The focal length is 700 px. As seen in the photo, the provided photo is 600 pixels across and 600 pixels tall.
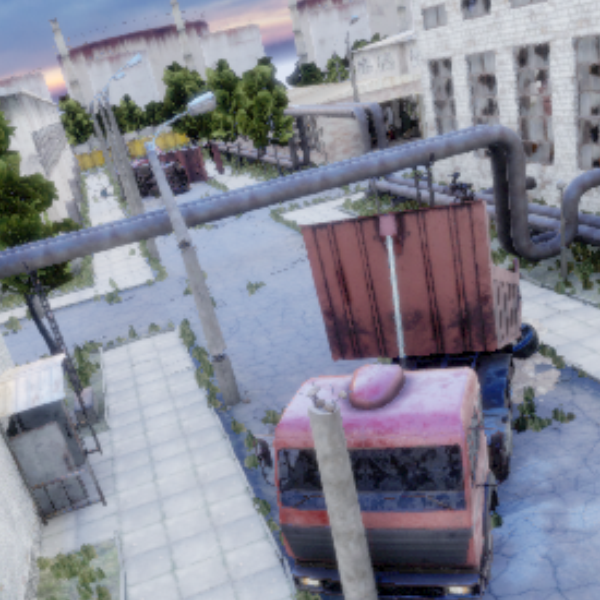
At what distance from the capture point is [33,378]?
16282 millimetres

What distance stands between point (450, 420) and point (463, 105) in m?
33.8

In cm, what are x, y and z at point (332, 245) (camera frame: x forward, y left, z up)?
(1245, -57, 84)

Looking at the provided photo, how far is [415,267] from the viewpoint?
1218cm

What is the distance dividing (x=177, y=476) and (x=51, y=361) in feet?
13.9

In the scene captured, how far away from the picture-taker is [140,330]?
2954 centimetres

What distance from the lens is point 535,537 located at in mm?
11972

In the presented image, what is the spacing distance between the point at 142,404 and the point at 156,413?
105cm

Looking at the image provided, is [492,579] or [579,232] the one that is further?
[579,232]

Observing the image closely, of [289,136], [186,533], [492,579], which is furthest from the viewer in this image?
[289,136]

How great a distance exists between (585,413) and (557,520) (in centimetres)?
411

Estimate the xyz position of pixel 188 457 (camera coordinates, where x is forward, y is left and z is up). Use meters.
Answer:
(17.82, 2.91, -4.16)

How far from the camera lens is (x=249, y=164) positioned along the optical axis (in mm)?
78196

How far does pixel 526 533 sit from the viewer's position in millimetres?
12138

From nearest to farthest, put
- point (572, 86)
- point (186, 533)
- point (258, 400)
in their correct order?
point (186, 533), point (258, 400), point (572, 86)

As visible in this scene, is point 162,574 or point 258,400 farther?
point 258,400

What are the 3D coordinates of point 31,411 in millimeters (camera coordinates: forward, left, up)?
(17904, 6923, -2960)

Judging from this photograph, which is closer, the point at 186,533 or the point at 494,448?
the point at 494,448

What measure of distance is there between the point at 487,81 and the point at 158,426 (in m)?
33.9

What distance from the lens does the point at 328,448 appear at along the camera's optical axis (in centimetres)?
835

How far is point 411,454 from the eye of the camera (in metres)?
11.0

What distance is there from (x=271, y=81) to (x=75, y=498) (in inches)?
1886

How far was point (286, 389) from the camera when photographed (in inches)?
812
